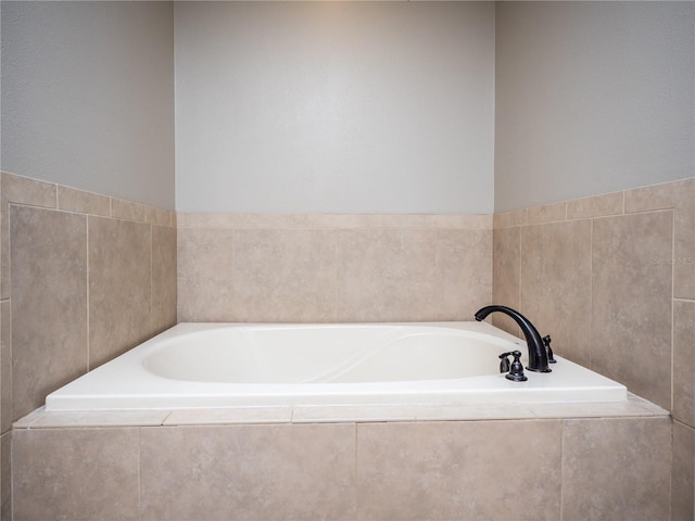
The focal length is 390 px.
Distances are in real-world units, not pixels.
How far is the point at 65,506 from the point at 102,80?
129cm

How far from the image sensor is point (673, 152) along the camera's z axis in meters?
0.99

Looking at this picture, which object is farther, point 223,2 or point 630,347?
point 223,2

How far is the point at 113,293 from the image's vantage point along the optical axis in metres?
1.40

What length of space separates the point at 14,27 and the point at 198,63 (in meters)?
1.15

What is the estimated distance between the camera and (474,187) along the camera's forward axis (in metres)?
2.11

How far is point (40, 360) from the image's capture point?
1020mm

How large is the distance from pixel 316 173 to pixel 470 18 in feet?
3.82

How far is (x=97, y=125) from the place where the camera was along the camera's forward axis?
131cm

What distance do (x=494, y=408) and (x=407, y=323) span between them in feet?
3.48

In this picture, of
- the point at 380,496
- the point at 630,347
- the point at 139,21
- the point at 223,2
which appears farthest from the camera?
the point at 223,2

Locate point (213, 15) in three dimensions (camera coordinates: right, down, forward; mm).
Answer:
(-688, -1256, 1983)

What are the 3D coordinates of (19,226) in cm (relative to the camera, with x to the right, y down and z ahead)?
(-81, -8, 95)

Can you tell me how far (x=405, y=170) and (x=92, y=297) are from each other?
5.02 feet

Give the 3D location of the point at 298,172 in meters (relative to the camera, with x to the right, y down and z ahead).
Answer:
(-0.26, -0.47, 2.04)

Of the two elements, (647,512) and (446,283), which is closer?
(647,512)

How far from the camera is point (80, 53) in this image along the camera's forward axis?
1.22m

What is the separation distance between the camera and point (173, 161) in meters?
1.99

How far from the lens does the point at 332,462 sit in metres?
0.90

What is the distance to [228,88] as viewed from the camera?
2010mm

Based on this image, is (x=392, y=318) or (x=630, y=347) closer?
(x=630, y=347)

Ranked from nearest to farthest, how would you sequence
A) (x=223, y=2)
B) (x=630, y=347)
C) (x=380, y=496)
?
1. (x=380, y=496)
2. (x=630, y=347)
3. (x=223, y=2)

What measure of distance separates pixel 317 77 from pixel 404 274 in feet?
3.72
